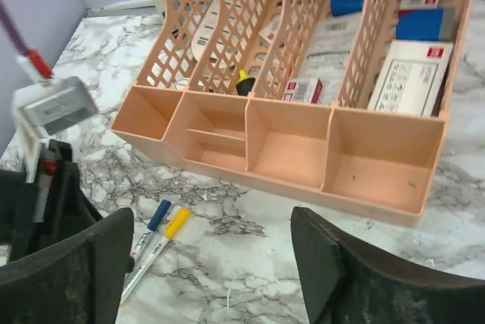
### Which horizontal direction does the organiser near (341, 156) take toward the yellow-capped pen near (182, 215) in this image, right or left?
left

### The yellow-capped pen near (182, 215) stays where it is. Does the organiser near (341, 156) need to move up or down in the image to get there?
down

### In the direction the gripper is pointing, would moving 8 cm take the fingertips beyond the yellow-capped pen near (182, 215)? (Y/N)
N

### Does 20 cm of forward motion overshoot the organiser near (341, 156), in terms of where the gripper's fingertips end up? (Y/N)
Y

